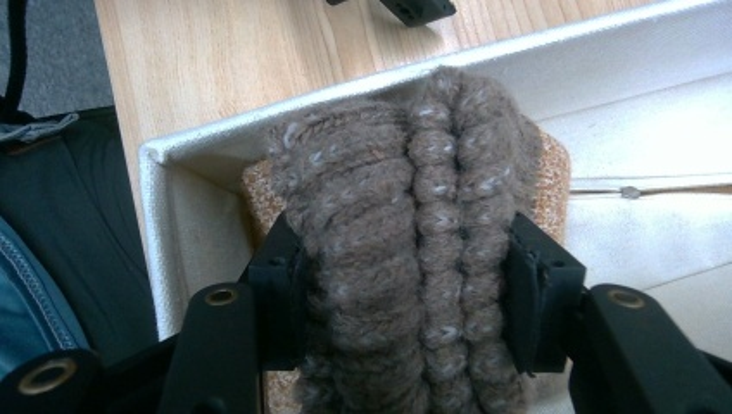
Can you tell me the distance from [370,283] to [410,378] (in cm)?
2.4

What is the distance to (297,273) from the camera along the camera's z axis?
76mm

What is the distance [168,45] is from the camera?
192 mm

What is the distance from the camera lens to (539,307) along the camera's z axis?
0.239 ft

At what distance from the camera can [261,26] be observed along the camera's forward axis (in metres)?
0.196

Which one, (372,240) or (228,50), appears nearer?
(372,240)

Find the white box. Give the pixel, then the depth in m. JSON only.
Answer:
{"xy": [163, 188], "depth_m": 0.092}

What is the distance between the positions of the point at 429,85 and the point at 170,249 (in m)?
0.073

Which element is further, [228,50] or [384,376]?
[228,50]

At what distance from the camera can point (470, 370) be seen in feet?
0.280

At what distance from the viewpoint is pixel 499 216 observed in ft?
0.276

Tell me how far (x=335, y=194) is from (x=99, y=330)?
23.9cm

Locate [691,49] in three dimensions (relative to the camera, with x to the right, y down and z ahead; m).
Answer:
(0.113, -0.055, 0.129)

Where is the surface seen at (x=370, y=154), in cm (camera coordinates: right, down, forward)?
(0.1, -1.1, 7.9)

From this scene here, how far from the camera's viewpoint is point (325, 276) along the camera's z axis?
0.259 ft

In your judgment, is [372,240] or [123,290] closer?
[372,240]

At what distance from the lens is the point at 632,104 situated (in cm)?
19.3

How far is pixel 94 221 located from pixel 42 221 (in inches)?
1.15
